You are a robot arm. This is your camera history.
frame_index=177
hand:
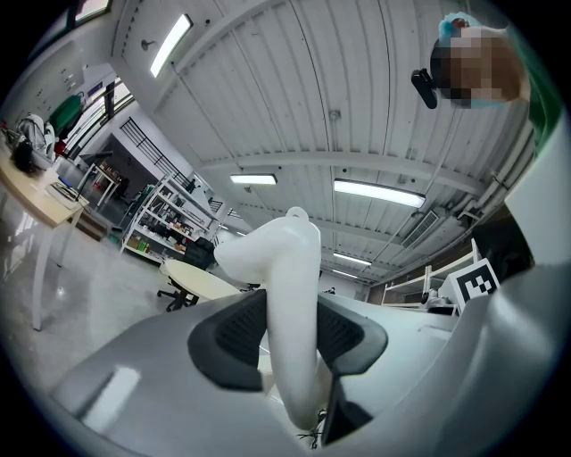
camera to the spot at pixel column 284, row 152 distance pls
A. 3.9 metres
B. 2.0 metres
B.
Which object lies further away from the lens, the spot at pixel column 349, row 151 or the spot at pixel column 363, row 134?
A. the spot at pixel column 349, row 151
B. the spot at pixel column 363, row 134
A.
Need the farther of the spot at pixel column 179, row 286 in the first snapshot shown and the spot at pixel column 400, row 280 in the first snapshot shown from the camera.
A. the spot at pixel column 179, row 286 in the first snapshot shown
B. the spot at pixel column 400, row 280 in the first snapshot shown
B.
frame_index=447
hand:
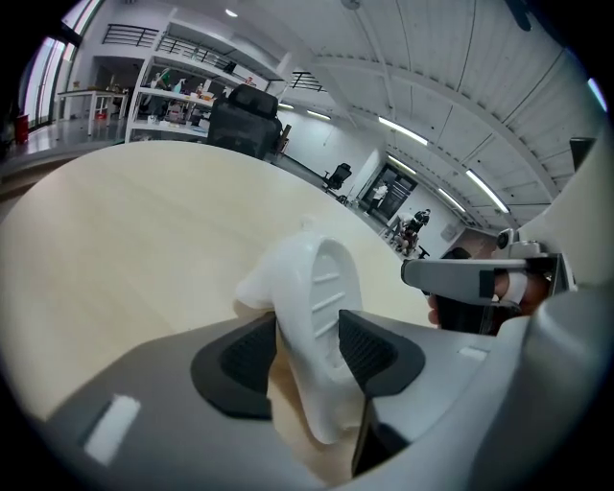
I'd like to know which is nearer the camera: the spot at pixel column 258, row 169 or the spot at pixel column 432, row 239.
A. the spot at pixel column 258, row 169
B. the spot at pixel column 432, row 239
A.
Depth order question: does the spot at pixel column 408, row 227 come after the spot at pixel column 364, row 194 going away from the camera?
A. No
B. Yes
A.
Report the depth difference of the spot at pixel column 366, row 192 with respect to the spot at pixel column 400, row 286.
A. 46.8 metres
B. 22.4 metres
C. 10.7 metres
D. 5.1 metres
D.
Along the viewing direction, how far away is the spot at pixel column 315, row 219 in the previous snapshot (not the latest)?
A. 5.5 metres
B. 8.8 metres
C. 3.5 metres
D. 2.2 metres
C.
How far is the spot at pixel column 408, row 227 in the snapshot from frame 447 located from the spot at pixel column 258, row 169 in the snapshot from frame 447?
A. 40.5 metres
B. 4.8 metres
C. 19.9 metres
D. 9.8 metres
B.
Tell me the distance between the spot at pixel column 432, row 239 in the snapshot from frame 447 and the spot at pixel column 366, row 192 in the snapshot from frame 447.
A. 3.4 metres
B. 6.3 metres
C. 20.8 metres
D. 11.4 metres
A.
